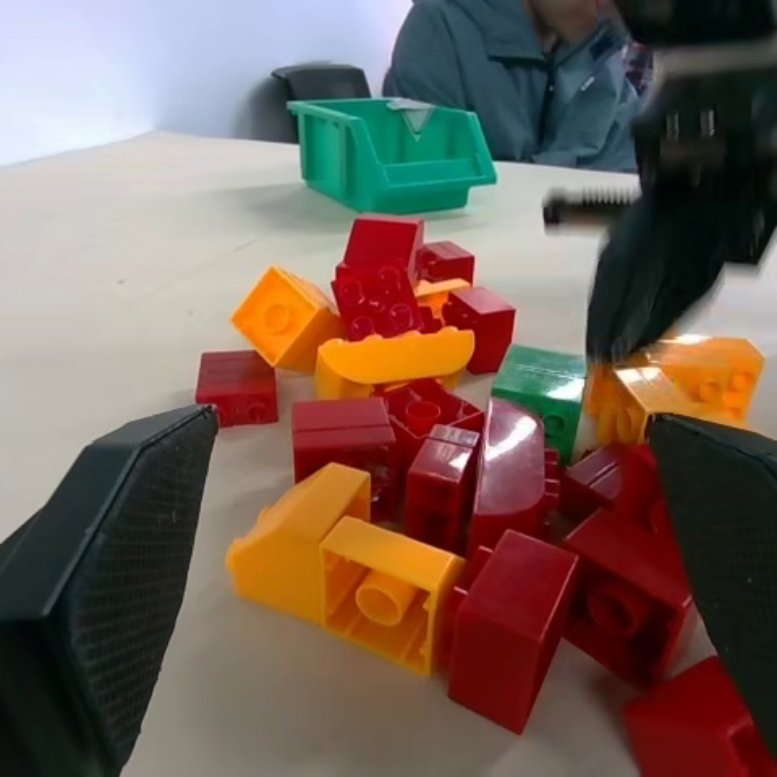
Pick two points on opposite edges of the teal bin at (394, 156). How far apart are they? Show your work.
True size ~ 18.0 cm
Endpoints: (301, 156), (489, 156)
Apparent size = 489 - 301 = 188 px
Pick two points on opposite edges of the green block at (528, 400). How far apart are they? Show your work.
True size ~ 3.1 cm
Endpoints: (492, 394), (580, 410)
Apparent size = sqrt((580 - 492)**2 + (410 - 394)**2) = 89 px
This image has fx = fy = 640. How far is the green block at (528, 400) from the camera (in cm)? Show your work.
Distance = focal length * true size / apparent size = 640 * 3.1 / 89 = 22.3 cm
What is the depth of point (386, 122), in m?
0.610
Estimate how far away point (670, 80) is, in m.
0.190
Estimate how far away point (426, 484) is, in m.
0.185
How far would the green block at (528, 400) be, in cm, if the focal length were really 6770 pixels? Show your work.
Distance = focal length * true size / apparent size = 6770 * 3.1 / 89 = 235.8 cm
